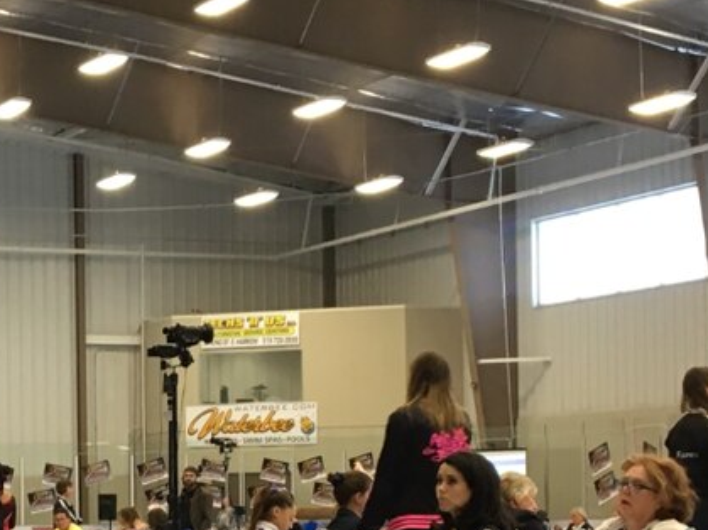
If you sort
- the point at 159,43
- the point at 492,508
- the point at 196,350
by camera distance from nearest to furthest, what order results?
the point at 492,508
the point at 159,43
the point at 196,350

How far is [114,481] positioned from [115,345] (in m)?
2.78

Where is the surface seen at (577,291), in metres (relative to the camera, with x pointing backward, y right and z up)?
(-25.00, 2.79, -0.33)

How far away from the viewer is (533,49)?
20.5 meters

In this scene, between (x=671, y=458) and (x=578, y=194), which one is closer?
(x=671, y=458)

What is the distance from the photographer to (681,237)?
23.4 metres

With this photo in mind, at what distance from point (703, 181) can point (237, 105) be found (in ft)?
18.4

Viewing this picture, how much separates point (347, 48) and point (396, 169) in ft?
18.4

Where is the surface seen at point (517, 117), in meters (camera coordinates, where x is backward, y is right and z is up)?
(-25.17, 2.07, 1.89)

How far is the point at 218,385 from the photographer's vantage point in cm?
2706

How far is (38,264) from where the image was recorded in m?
27.3

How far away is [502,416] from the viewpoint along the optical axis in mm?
25741

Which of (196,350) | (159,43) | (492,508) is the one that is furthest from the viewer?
(196,350)

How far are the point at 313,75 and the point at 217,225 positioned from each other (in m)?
6.06

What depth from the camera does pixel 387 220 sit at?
28349mm

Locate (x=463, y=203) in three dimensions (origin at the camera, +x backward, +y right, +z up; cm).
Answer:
(-2564, 142, 81)

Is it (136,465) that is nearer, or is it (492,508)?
(492,508)

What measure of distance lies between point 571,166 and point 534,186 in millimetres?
885

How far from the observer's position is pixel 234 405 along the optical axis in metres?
25.8

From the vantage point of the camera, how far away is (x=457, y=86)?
66.3 feet

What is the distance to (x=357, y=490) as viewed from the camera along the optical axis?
36.0 ft

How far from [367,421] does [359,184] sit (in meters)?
3.26

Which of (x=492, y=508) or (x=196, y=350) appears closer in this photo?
(x=492, y=508)
